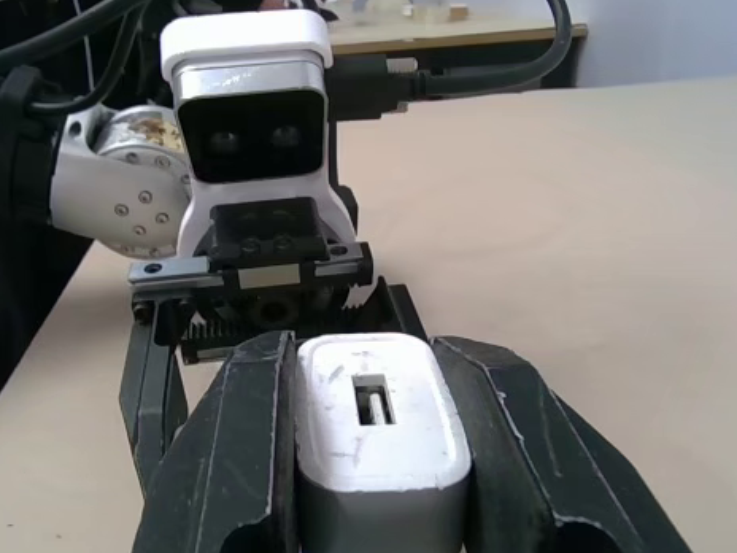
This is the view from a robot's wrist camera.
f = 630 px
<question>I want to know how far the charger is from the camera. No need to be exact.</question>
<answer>76 millimetres</answer>
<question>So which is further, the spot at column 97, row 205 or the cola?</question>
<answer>I can't see the cola here.</answer>
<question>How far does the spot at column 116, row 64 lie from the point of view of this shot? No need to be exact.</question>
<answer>209 millimetres</answer>
